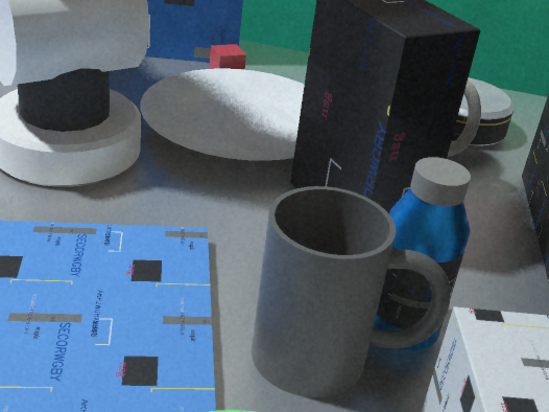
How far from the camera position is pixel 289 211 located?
0.417 metres

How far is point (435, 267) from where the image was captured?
0.397 meters

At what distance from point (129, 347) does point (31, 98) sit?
0.225m

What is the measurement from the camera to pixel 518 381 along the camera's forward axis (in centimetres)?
33.2

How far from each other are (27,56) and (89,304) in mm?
175

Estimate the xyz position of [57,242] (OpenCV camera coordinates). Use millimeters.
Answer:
(-137, 23, 485)

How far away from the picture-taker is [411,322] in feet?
1.460

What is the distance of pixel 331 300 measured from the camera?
38.0cm

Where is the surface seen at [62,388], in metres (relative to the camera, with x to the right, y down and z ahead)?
(-0.106, 0.091, 0.385)

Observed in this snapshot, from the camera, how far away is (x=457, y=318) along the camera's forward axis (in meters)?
0.364

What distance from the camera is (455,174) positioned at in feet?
1.364

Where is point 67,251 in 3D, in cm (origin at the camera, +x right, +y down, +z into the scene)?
(-12.9, 2.8, 47.8)

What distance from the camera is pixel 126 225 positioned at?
509mm

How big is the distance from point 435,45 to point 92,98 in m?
0.248

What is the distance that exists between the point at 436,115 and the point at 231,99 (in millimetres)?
258

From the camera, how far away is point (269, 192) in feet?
1.925
